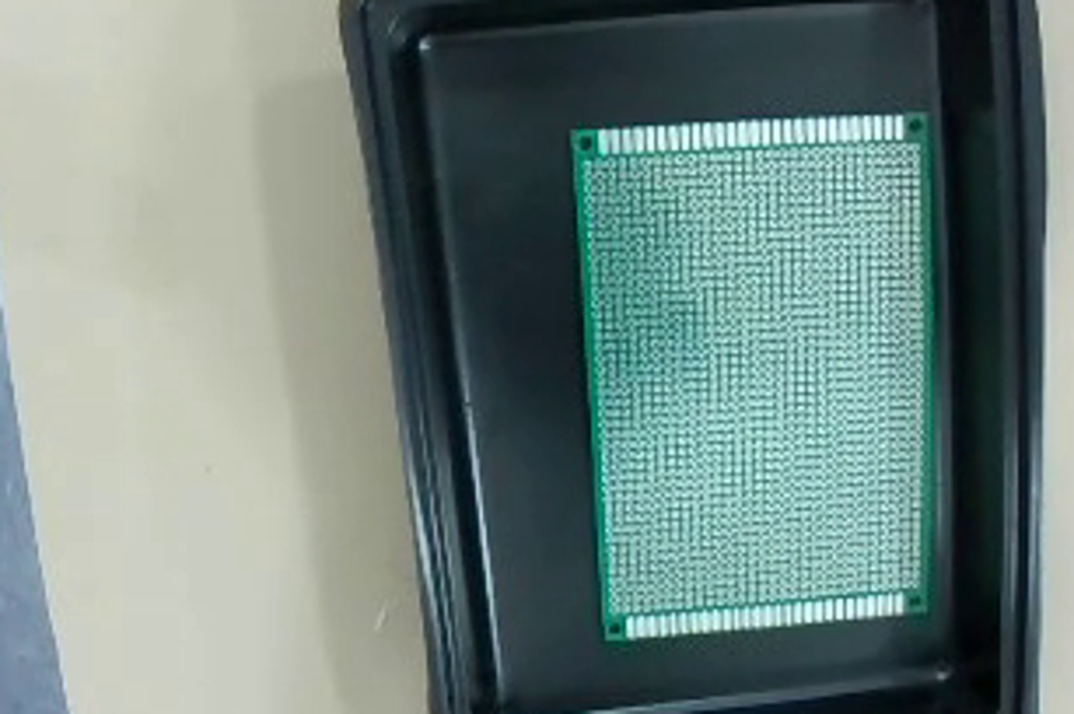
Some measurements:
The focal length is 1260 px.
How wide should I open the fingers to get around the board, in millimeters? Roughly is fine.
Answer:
79 mm
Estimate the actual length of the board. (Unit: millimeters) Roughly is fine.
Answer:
120 mm
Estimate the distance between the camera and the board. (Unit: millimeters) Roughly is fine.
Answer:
281 mm
